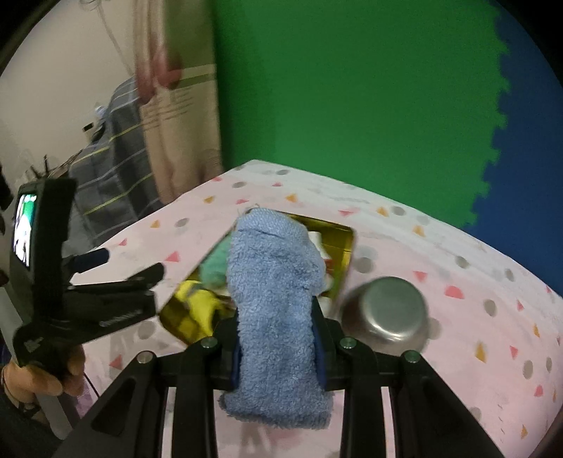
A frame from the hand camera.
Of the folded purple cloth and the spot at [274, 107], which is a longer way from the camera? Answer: not visible
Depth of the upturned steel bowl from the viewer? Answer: approx. 20.3 centimetres
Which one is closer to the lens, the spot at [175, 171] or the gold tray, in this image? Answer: the gold tray
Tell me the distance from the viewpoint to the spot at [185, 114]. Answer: approx. 47.2 centimetres
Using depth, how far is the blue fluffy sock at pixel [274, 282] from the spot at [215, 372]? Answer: approx. 4.9 centimetres
